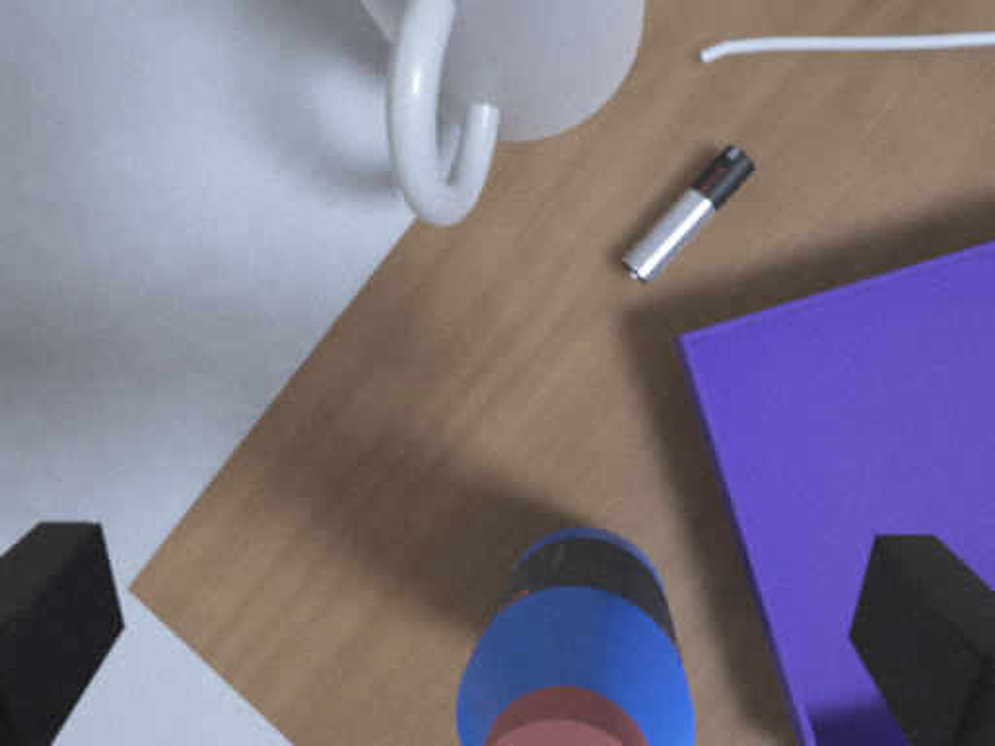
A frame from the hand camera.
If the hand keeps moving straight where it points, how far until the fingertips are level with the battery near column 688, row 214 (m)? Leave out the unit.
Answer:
0.126
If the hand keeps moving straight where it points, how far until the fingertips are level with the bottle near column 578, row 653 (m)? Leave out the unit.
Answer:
0.021
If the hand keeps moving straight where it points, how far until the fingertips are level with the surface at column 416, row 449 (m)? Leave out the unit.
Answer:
0.118
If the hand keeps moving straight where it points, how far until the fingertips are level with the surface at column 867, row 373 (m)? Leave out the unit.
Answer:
0.108
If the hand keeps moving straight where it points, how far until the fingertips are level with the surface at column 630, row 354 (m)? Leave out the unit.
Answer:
0.122
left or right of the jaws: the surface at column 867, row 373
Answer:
right
